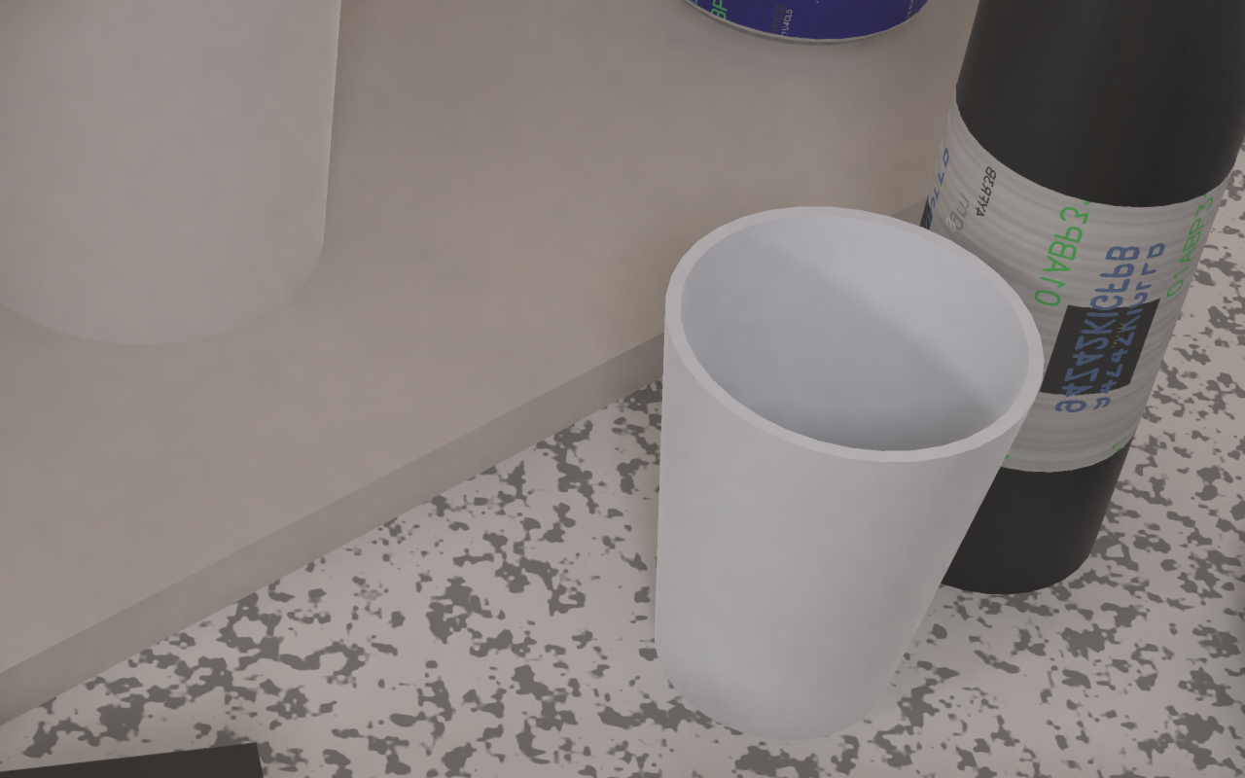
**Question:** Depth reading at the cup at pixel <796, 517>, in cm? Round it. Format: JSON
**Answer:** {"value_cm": 50}

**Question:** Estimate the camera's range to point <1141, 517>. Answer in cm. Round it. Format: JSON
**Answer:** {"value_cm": 63}

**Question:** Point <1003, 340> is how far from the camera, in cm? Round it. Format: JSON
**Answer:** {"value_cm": 53}

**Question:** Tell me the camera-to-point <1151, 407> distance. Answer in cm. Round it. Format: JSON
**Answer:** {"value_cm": 66}

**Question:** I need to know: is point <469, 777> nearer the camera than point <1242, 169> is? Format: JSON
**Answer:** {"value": true}

